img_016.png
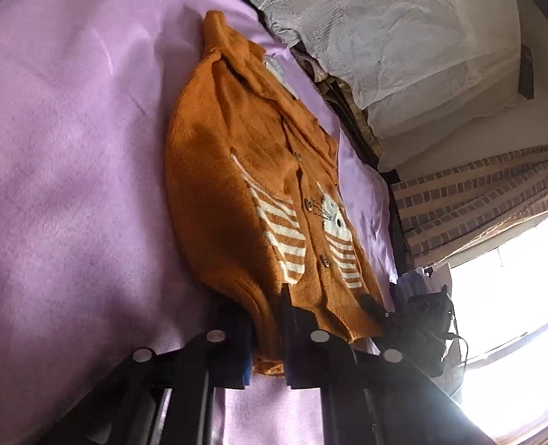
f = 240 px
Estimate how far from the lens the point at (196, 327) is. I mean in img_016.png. Approximately 9.2 cm.
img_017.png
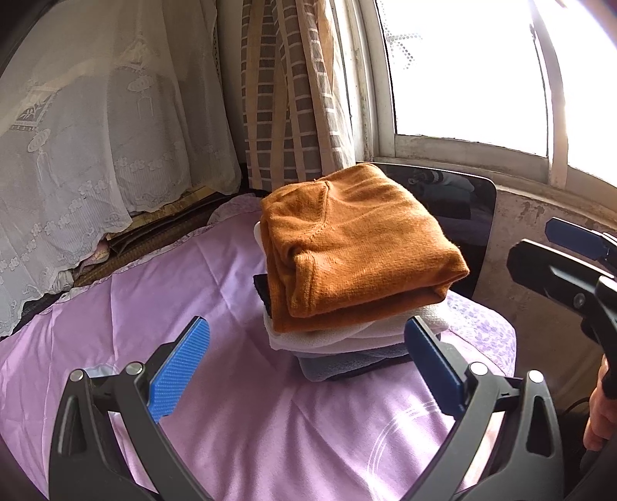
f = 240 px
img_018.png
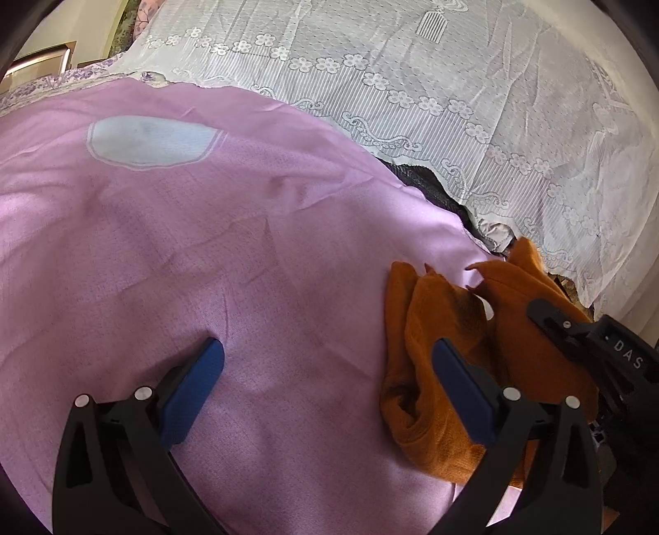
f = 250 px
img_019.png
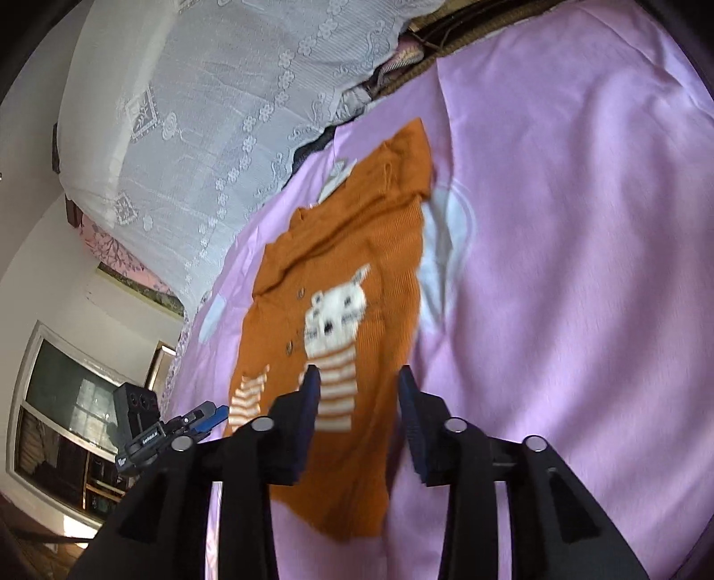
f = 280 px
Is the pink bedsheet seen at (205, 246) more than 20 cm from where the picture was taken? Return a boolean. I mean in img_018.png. False
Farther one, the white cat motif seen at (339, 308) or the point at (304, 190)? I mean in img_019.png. The point at (304, 190).
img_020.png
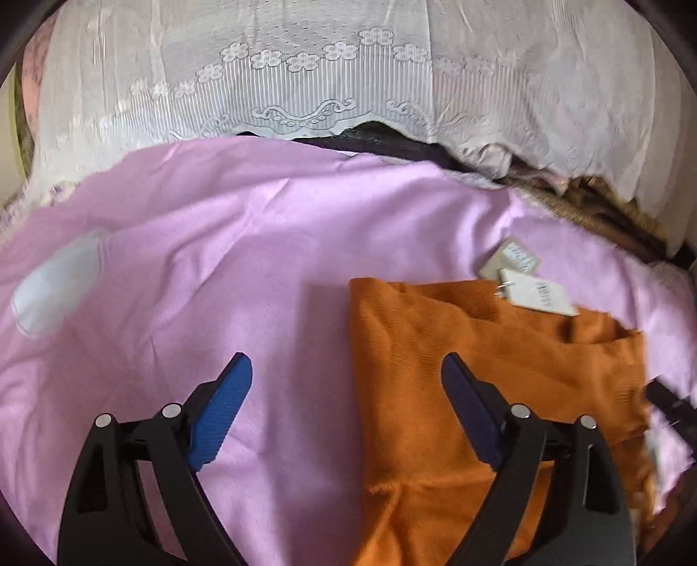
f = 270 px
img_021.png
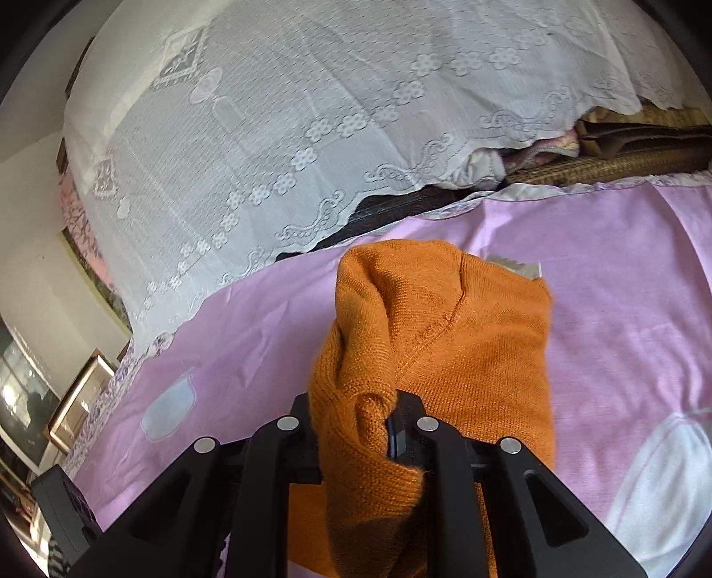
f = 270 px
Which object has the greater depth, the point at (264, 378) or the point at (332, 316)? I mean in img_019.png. The point at (264, 378).
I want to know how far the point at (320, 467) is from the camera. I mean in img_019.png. Approximately 15.5 cm.
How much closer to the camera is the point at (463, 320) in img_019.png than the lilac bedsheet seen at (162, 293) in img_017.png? 28.4 cm.
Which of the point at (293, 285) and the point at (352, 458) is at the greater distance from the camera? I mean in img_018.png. The point at (293, 285).
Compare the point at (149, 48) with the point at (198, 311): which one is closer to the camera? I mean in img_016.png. The point at (198, 311).
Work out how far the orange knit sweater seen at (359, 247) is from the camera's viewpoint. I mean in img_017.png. Approximately 17.5 cm.
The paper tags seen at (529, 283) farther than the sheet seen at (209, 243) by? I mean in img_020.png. Approximately 3.1 cm.
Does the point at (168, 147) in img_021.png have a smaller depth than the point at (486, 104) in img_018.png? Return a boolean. False
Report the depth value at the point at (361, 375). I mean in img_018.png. Approximately 14.6 cm.
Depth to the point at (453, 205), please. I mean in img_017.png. Approximately 47.6 cm.
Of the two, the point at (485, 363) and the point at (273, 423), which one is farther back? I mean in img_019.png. The point at (485, 363).
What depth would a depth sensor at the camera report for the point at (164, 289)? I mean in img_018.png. Approximately 10.2 cm.
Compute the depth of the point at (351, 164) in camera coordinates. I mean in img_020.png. Approximately 29.3 cm.
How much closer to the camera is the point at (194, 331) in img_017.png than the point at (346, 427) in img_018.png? 2.3 cm.
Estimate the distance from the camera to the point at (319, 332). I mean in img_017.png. Approximately 17.3 cm.
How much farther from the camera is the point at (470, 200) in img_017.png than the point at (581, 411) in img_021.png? 32.0 cm.
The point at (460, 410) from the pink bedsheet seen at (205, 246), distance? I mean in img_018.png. Approximately 14.7 cm.
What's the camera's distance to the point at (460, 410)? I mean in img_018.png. Approximately 7.4 cm.
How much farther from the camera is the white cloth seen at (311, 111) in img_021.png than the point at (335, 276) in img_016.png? 17.3 cm.
